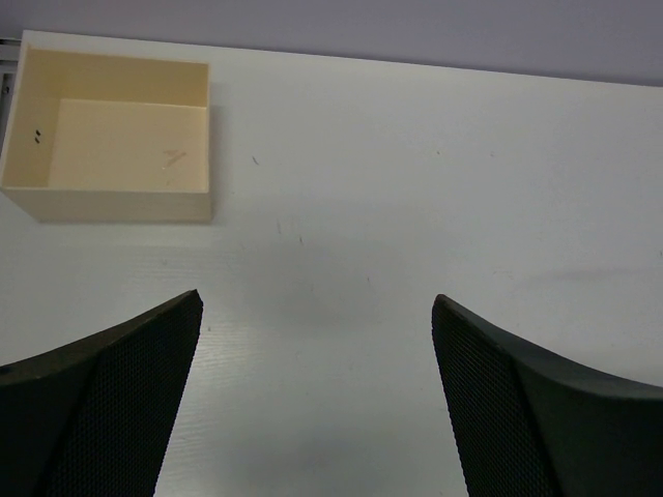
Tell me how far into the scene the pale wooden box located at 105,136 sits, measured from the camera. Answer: The pale wooden box located at 105,136 lies at roughly 43.5 cm from the camera.
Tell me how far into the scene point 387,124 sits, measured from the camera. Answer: Point 387,124 lies at roughly 52.6 cm from the camera.
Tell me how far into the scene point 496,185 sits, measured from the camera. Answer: Point 496,185 lies at roughly 53.4 cm from the camera.
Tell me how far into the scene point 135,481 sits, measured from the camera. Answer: Point 135,481 lies at roughly 10.0 cm from the camera.
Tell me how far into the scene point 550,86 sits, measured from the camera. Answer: Point 550,86 lies at roughly 62.0 cm from the camera.
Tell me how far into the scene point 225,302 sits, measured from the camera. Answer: Point 225,302 lies at roughly 40.9 cm from the camera.
